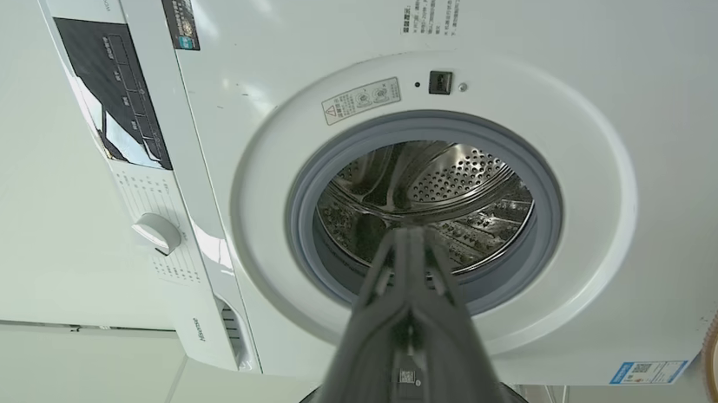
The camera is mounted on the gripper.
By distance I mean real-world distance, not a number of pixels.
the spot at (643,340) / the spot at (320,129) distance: 23 inches
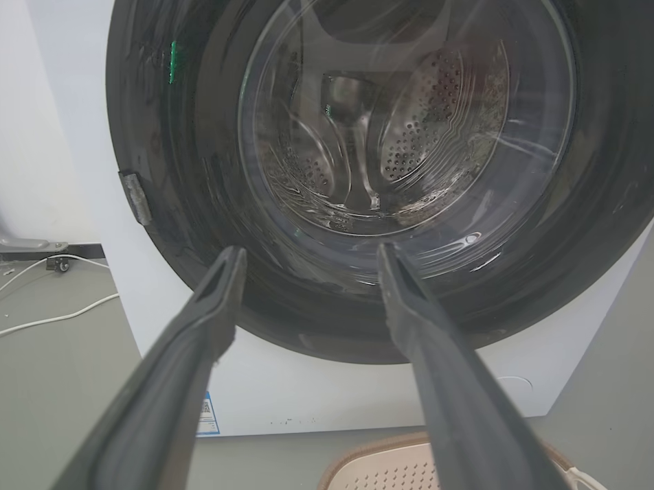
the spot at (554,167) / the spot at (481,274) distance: 5 inches
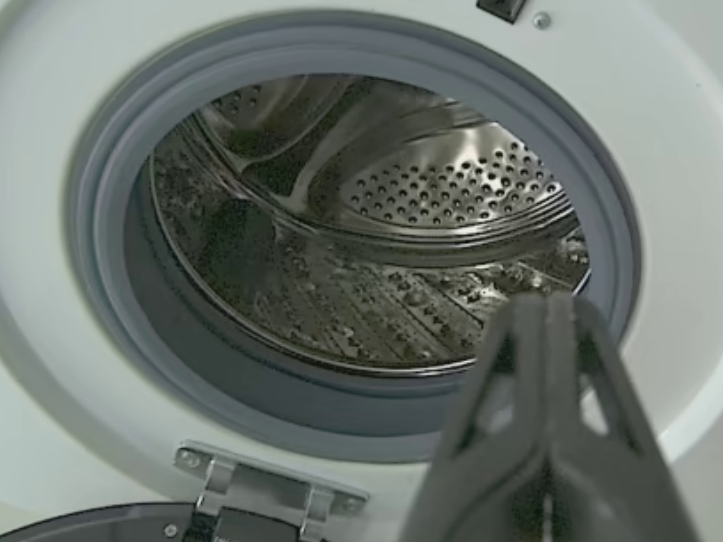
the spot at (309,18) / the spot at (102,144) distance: 6 inches
